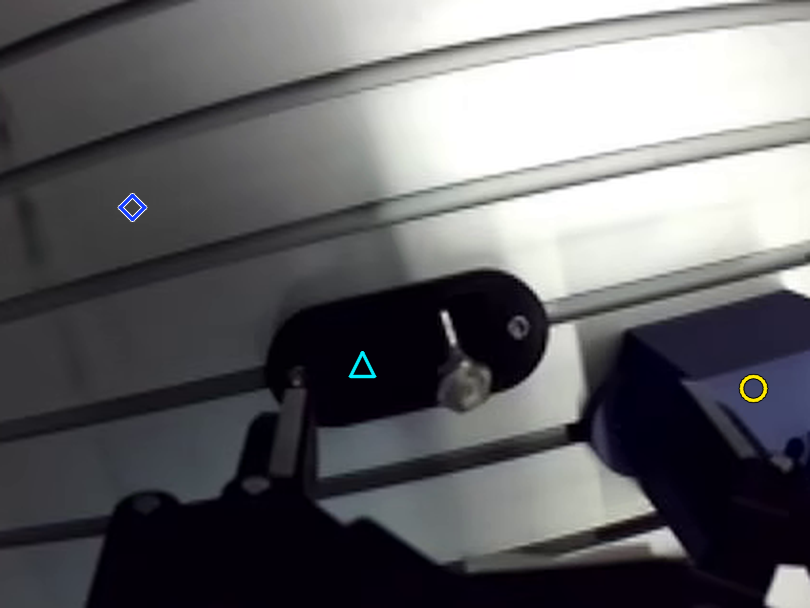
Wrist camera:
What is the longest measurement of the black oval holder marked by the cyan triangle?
0.104 m
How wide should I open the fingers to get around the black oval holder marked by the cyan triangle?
0.045 m
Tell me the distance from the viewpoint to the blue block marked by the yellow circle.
0.202 m
